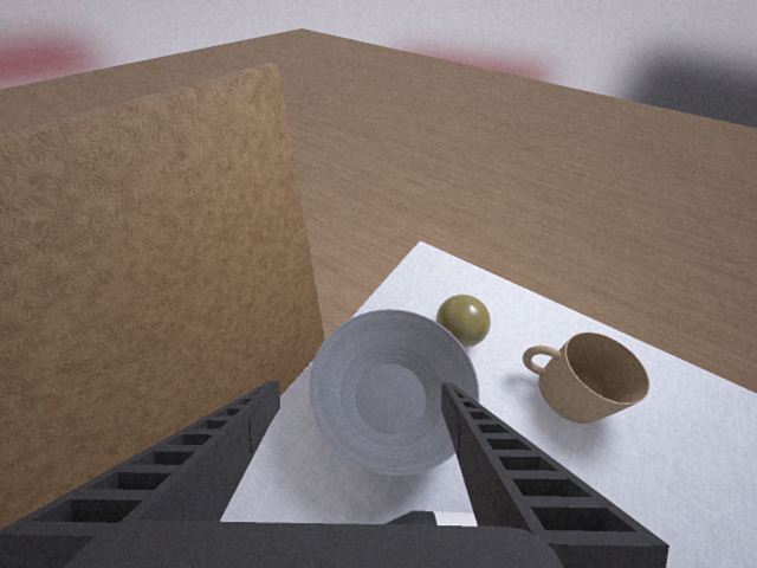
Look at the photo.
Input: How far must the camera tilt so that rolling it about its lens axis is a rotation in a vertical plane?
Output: about 49 deg
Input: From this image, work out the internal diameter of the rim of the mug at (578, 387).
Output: about 0.076 m
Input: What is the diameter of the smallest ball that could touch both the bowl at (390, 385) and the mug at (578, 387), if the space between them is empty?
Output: about 0.071 m
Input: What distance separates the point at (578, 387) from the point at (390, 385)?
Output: about 0.192 m
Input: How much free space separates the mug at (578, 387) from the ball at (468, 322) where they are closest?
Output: about 0.043 m
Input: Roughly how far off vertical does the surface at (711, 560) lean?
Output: about 90 deg
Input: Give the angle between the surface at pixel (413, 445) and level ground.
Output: about 49 deg
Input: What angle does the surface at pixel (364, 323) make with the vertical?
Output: about 39 deg
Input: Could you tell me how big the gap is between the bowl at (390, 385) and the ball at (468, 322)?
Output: about 0.010 m
